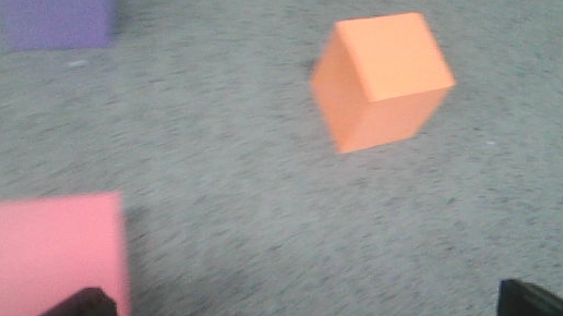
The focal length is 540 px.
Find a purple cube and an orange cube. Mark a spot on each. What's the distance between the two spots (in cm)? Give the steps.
Purple cube: at (56, 4), depth ≈ 30.2 cm
Orange cube: at (383, 75), depth ≈ 31.2 cm
Offset in the image plane ≈ 18.8 cm
Depth offset = 31.2 − 30.2 = 1.0 cm
Distance = √(offset in the image plane² + depth offset²) = √(18.8² + 1.0²) = 18.8 cm
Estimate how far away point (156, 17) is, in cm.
36.3
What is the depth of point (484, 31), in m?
0.447
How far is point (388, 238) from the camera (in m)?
0.341
